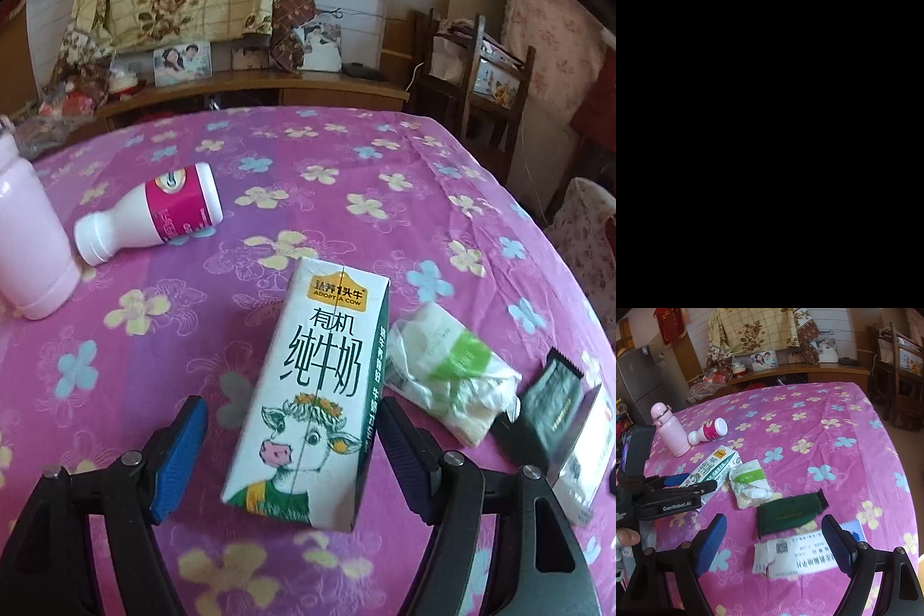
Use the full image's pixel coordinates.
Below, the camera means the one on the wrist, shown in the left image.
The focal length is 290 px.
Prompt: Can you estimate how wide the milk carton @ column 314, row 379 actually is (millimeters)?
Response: 45 millimeters.

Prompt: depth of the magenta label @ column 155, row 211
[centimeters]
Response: 16.5 centimeters.

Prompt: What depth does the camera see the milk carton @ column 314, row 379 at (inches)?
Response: 4.2 inches.

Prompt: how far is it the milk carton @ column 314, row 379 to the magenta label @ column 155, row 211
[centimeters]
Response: 14.7 centimeters.

